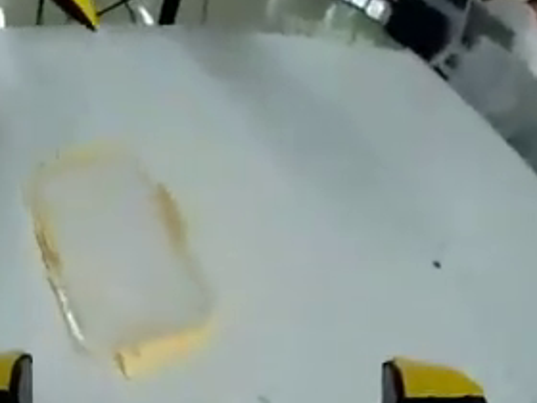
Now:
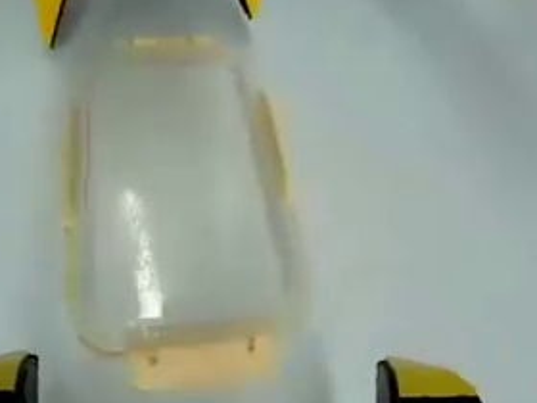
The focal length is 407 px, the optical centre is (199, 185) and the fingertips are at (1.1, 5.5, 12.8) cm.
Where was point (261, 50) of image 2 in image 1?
[152, 151]
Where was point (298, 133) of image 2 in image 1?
[189, 206]
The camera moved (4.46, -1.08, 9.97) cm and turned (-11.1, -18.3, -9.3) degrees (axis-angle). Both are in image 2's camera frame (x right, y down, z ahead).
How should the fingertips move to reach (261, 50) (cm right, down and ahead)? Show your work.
Same point in image 1: (152, 151)
Lens distortion: too large to triangulate
Depth ≈ 27.0 cm
Right of the camera ≈ 4.3 cm
Down from the camera ≈ -9.3 cm
Offset = (right, down, depth) − fingertips = (4.3, -9.3, 27.0) − (1.1, 5.5, 12.8) = (3.2, -14.8, 14.2) cm
Would the fingertips close on that exact spot? no
